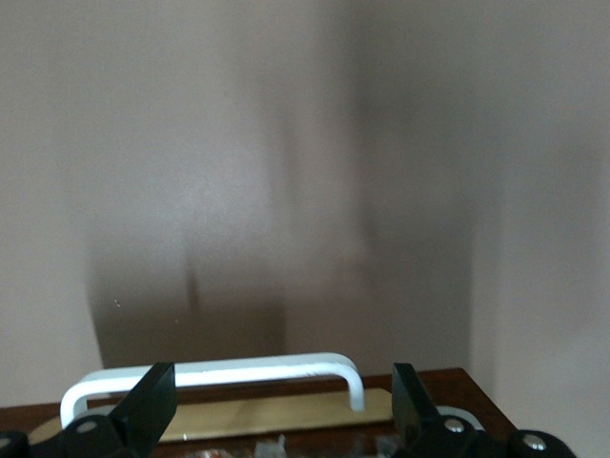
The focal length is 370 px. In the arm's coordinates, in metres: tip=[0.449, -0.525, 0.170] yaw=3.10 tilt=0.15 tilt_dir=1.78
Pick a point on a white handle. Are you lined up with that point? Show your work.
White handle: at (312, 364)
Spot straight below the gripper: (288, 255)
Offset right in the image ≈ 0.014 m
Offset up in the image ≈ -0.023 m
Image right, in the arm's axes = (cos(yaw), sin(yaw)) = (cos(3.10), sin(3.10)) = (-0.999, 0.042)
Image up, in the arm's axes = (-sin(yaw), cos(yaw)) = (-0.042, -0.999)
Move = offset right × image right + offset up × image up = 0.014 × (-0.999, 0.042) + (-0.023) × (-0.042, -0.999) = (-0.013, 0.024) m
New position = tip + move = (0.449, -0.525) + (-0.013, 0.024) = (0.436, -0.501) m
Length of the move = √((-0.013)² + 0.024²) = 0.027 m
Lined up (within 0.02 m)? 0.027 ≥ 0.02, so no
